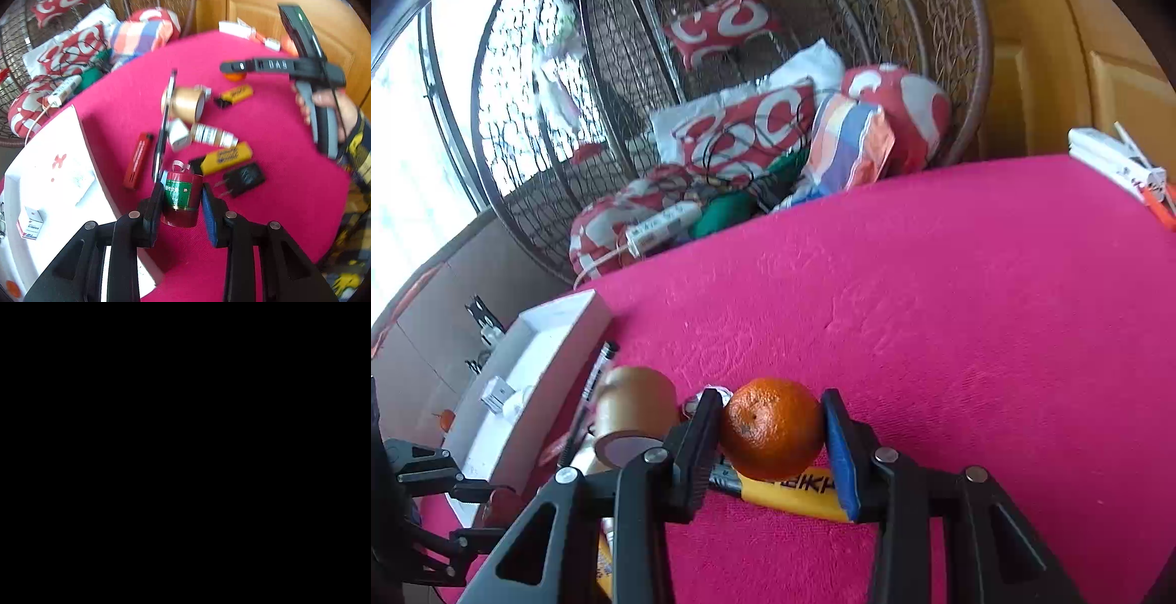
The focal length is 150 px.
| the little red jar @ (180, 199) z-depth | 9.9 centimetres. |
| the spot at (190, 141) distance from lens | 19.1 centimetres. |
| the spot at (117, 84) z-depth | 29.0 centimetres. |
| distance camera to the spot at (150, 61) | 33.2 centimetres. |
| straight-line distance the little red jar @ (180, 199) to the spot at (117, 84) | 30.5 centimetres. |
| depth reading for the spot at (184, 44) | 38.6 centimetres. |
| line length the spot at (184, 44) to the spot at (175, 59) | 12.8 centimetres. |
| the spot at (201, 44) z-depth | 37.9 centimetres. |
